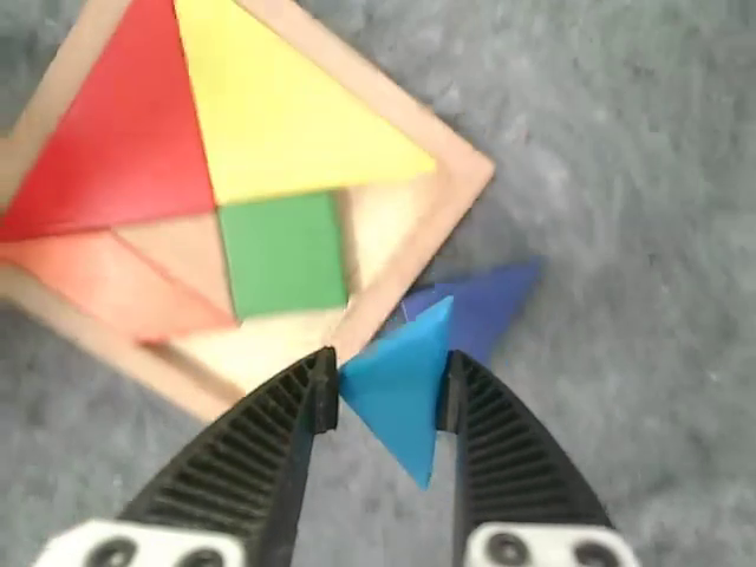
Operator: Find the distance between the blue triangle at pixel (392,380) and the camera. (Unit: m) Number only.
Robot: 0.121
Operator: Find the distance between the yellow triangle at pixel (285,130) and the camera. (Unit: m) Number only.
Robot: 0.160
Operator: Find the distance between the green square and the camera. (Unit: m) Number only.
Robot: 0.166
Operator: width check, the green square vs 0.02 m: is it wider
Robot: yes
